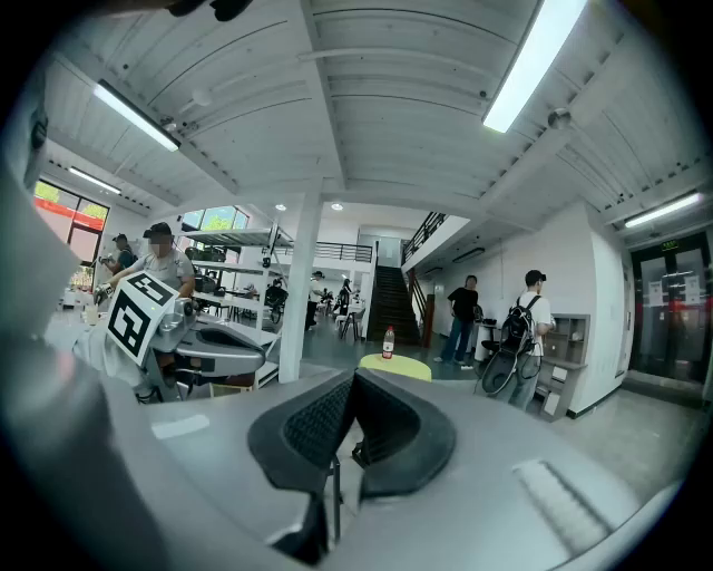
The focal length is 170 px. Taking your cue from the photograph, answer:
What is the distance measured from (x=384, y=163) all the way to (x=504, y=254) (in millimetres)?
3151

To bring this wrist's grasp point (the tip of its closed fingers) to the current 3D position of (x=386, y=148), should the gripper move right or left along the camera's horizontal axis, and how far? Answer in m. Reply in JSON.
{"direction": "right", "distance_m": 0.341}

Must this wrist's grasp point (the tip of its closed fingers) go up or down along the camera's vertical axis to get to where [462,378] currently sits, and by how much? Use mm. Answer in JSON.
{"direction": "down", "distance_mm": 1355}

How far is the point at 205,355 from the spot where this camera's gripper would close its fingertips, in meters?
0.17

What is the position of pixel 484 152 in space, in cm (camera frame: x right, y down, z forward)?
(138.7, -144.2, 128.6)

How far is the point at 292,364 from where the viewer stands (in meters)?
1.99

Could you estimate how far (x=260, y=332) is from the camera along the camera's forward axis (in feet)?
5.33

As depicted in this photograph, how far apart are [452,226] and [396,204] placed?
1.40 metres

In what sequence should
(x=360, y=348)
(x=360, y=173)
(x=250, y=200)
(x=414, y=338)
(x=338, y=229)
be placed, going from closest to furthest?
(x=360, y=173), (x=250, y=200), (x=360, y=348), (x=414, y=338), (x=338, y=229)

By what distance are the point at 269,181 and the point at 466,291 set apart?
13.146 feet

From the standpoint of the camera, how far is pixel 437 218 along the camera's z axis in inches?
160.53

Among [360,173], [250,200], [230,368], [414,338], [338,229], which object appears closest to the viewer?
[230,368]

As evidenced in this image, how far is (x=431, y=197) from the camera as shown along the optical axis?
6.959 feet

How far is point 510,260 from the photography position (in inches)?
106.80

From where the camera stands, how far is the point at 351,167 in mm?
1991

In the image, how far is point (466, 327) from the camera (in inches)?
113.29

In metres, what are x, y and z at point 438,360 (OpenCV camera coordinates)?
(1.568, 1.468, 2.893)

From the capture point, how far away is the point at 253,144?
1541mm

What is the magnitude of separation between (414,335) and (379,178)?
386.2 cm

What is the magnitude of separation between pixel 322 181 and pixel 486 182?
7.555ft

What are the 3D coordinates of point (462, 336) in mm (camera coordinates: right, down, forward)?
(2067, 1010, 2892)

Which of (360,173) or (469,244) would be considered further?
(469,244)

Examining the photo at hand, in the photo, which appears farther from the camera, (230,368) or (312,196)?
(312,196)

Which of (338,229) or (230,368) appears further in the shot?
(338,229)

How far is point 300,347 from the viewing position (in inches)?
84.77

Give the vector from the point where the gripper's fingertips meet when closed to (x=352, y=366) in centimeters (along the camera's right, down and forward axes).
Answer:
(-5.5, 115.1, 222.5)

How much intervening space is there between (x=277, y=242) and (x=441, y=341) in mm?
5061
